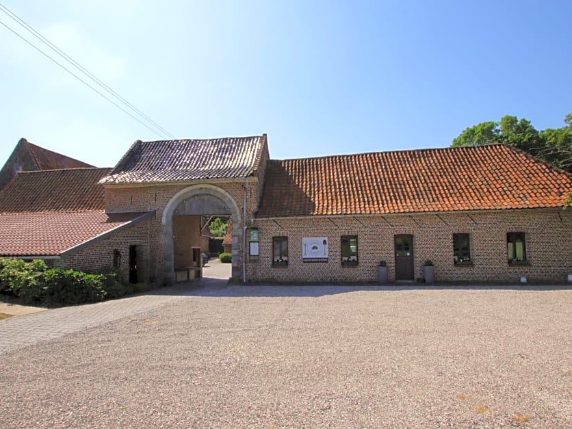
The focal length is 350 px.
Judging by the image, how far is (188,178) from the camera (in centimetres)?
1620

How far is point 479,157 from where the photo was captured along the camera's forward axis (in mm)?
17923

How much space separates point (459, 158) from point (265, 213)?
10354 millimetres

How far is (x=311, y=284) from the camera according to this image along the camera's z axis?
15.2m

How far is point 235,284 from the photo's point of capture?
15.8m

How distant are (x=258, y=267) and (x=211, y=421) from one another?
12596 mm

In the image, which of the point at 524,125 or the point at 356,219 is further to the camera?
the point at 524,125

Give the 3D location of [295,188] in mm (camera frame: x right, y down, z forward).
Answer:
(496, -1303, 17750)

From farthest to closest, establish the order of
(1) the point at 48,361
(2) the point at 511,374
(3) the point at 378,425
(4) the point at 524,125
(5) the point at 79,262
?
(4) the point at 524,125, (5) the point at 79,262, (1) the point at 48,361, (2) the point at 511,374, (3) the point at 378,425

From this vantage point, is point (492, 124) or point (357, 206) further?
point (492, 124)

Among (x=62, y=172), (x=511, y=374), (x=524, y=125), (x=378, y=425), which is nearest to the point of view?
(x=378, y=425)

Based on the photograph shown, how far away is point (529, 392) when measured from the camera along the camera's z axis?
4.07 meters

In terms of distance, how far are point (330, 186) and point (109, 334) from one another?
491 inches

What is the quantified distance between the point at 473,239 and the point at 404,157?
19.6 ft

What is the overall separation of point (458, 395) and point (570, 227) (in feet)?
45.7

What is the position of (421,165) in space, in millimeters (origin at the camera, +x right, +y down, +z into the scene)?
(6891, -2464, 17954)

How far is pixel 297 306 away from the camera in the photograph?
9890 millimetres

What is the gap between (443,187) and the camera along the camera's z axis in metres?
16.1

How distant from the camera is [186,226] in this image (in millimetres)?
19921

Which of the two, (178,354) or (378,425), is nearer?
(378,425)

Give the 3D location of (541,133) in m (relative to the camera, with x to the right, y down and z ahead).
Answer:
(20.30, -6.47, 28.11)

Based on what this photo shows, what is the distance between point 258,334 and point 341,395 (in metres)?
3.07

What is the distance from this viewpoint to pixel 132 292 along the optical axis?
1386cm
